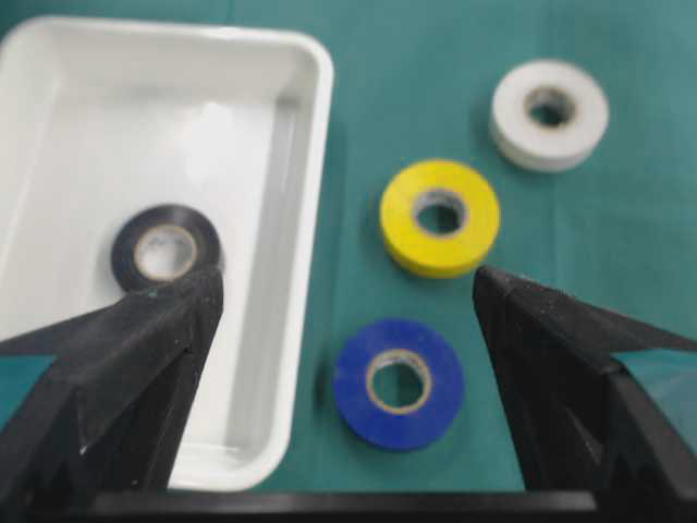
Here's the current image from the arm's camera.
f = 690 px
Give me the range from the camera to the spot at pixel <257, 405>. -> 40.7 cm
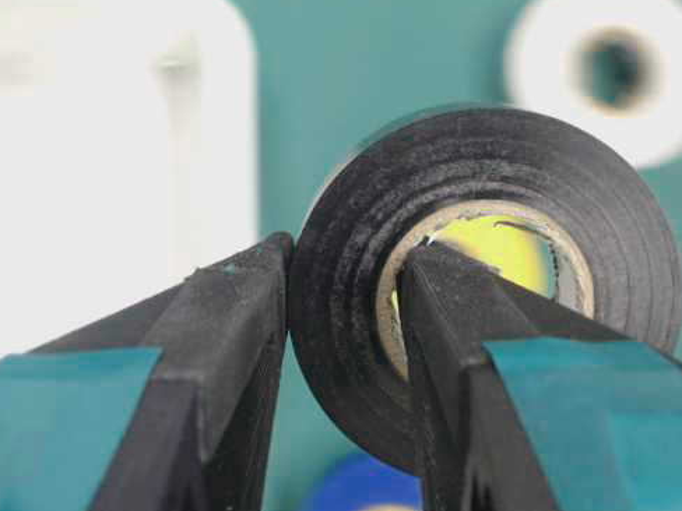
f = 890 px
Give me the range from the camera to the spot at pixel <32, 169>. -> 38.0 cm
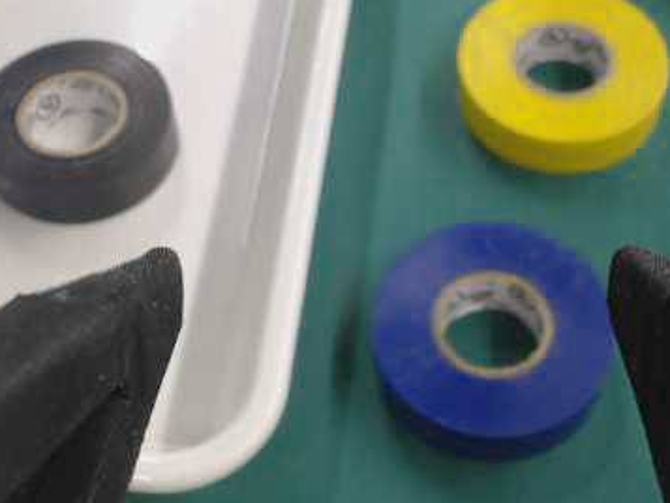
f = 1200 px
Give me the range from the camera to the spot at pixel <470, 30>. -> 43.1 cm
